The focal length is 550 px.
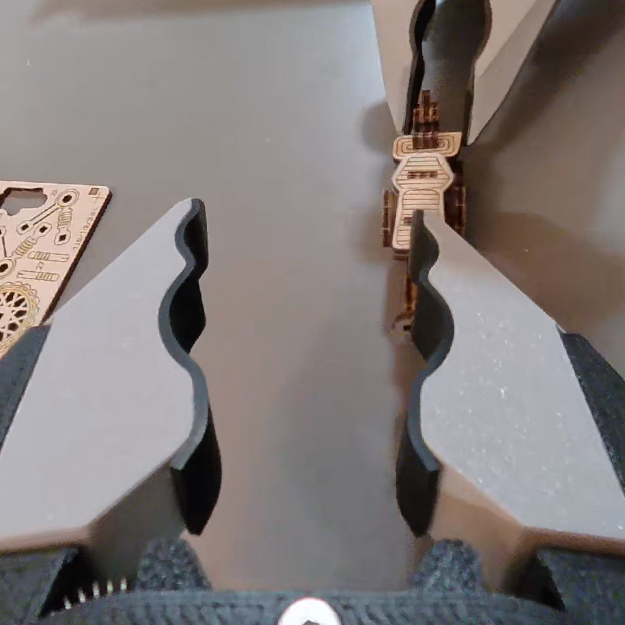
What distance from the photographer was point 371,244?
21.1cm

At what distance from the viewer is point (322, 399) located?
18.5cm

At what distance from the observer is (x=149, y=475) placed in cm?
7.1

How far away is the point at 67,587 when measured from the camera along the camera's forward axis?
0.061 m

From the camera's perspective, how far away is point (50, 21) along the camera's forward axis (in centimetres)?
33.4

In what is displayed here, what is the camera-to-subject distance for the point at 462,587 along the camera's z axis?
60 millimetres

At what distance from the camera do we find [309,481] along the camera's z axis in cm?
17.4

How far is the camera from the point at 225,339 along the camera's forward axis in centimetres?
20.2

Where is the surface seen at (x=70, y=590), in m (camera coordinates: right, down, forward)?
(-0.026, 0.029, 0.062)

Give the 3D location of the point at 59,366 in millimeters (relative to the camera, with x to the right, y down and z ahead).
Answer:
(-39, 8, 86)

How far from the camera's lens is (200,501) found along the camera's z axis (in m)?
0.076
